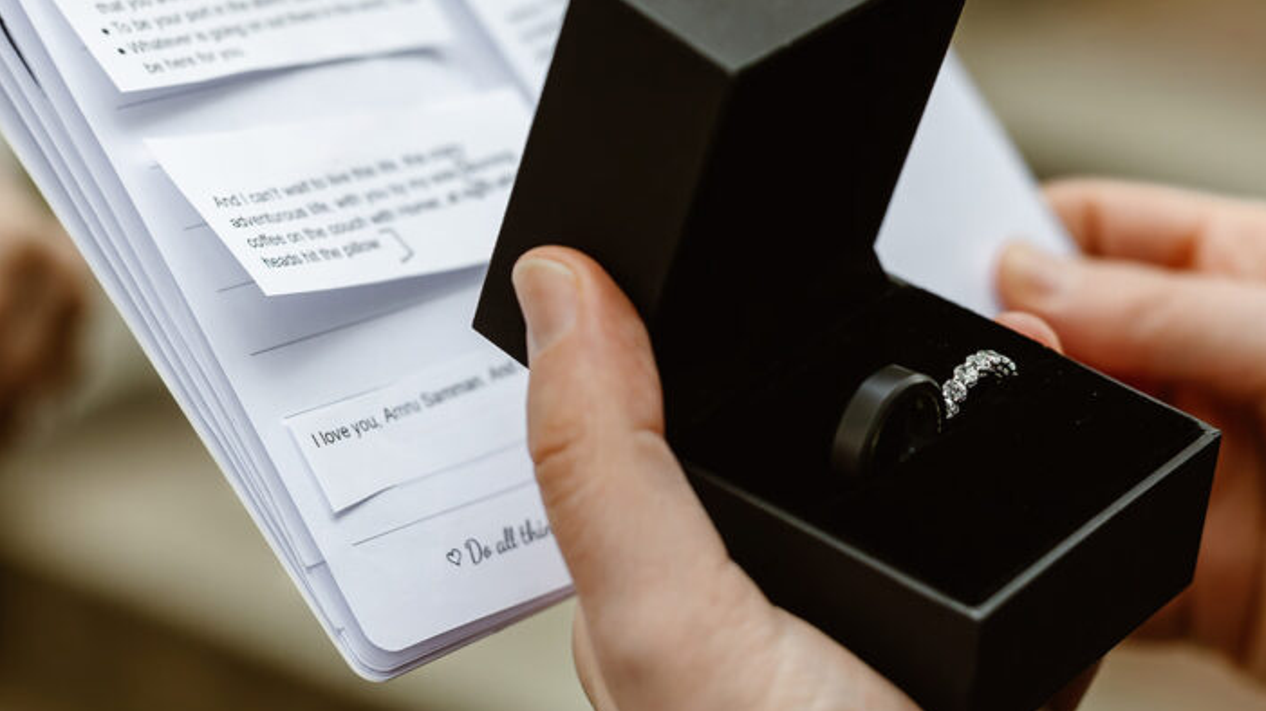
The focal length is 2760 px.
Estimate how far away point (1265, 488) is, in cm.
53.8
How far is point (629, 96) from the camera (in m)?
0.369
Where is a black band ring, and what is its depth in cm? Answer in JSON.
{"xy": [887, 421], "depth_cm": 39.3}
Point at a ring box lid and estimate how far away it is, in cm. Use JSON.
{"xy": [741, 112], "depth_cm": 36.3}
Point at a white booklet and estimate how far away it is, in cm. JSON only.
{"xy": [372, 123], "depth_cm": 43.9}
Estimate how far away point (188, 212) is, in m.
0.410
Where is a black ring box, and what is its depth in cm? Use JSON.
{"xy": [800, 307], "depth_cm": 41.4}
